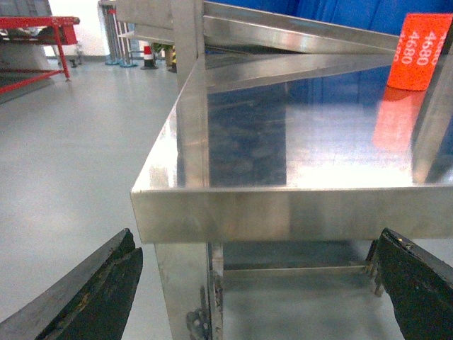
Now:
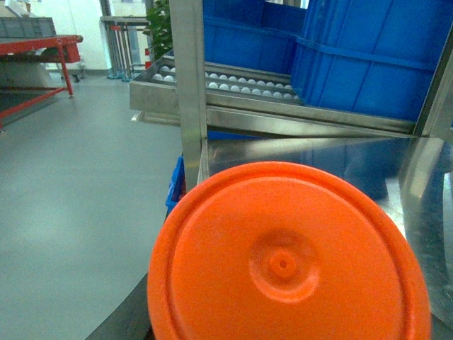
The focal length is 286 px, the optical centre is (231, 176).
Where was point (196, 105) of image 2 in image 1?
[192, 7]
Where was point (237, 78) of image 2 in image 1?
hidden
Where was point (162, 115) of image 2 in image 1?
[153, 29]
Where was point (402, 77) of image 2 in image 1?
out of view
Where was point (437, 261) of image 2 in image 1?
out of view
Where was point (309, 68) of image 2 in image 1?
out of view
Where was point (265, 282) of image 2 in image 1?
out of view
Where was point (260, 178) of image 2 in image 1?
moved
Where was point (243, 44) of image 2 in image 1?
out of view
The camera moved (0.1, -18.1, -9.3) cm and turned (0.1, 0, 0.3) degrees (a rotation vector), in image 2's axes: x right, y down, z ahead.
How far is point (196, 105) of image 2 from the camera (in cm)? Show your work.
In image 1: (192, 7)
Lens distortion: small
With the camera's turn undone = (192, 7) rotated by (-0.1, 0, -0.3) degrees = (191, 8)
Disparity in y = 8 - 105 = -97 px
Pixels from centre = 8 - 176 = -168 px
Depth = (focal length × move down - pixels from centre × move ahead) / disparity = (286 × (-18.1) - (-168) × (-9.3)) / (-97) = (-5176.6 - 1562.4) / (-97) = -6739 / (-97) = 69.5 cm
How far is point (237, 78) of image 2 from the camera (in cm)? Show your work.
In image 1: hidden, so can't triangulate
Estimated depth ≈ 111.3 cm
